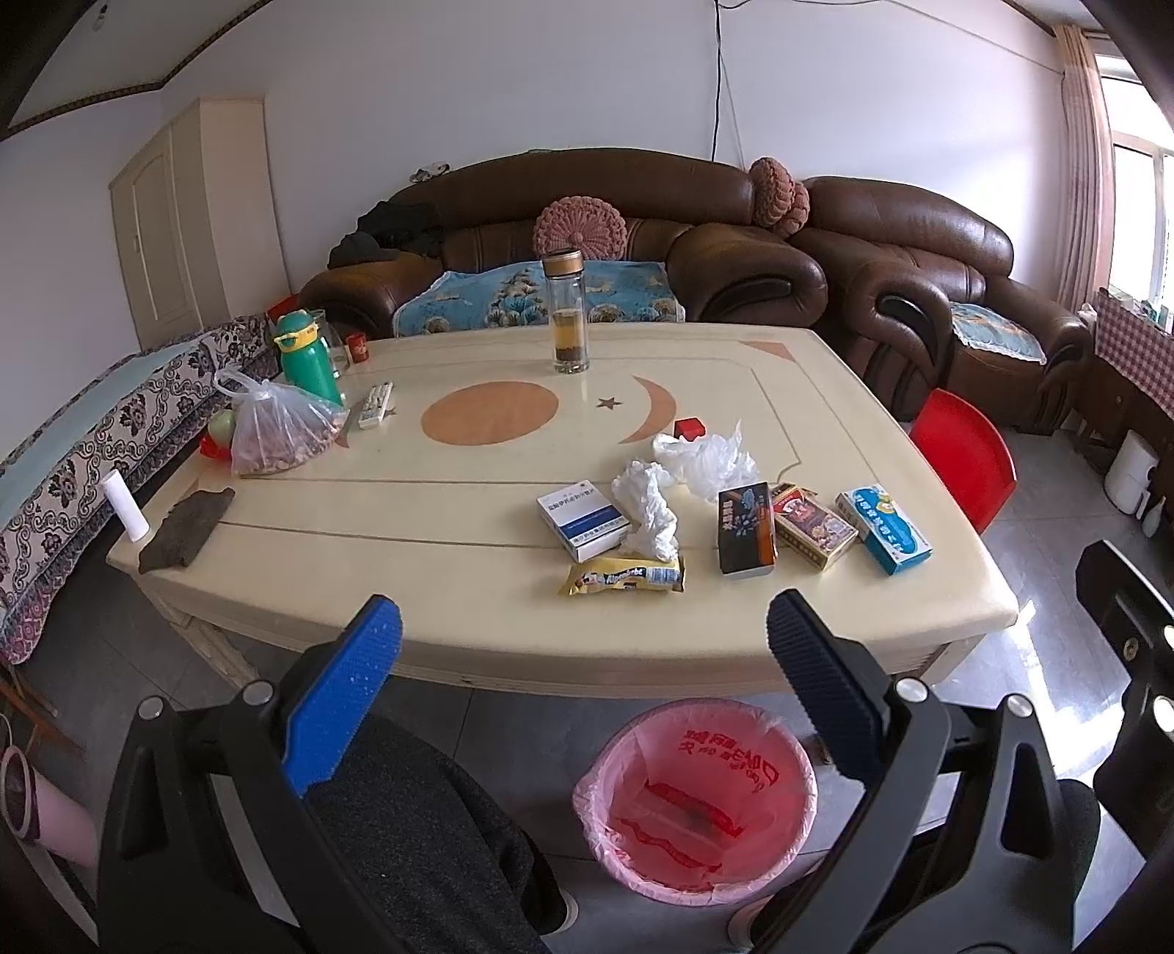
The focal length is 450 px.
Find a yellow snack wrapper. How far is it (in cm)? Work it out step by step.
Pixel: (605, 571)
Edges: (569, 575), (684, 571)
Size in pixels = sqrt((684 - 569)^2 + (575 - 571)^2) = 115 px
True size: about 9.7 cm
Distance from the camera = focal length * true size / size in pixels = 450 * 9.7 / 115 = 38.0 cm
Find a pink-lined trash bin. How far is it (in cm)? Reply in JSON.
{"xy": [695, 806], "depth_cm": 55.3}
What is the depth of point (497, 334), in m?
0.943
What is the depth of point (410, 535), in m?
0.454
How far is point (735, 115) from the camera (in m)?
1.501
